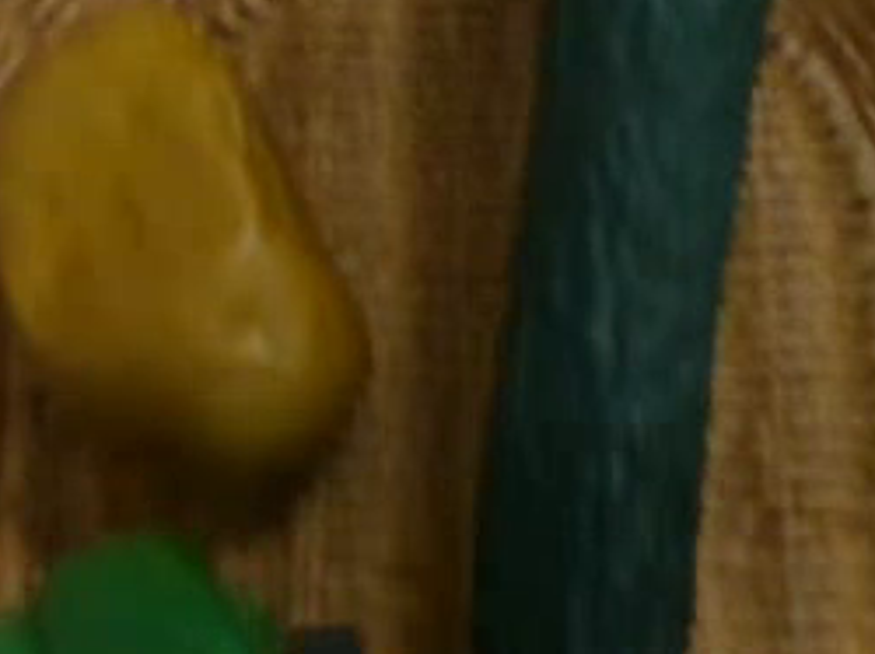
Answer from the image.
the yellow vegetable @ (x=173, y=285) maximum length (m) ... 0.089
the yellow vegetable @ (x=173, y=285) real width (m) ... 0.055
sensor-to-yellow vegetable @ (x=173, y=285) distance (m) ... 0.372
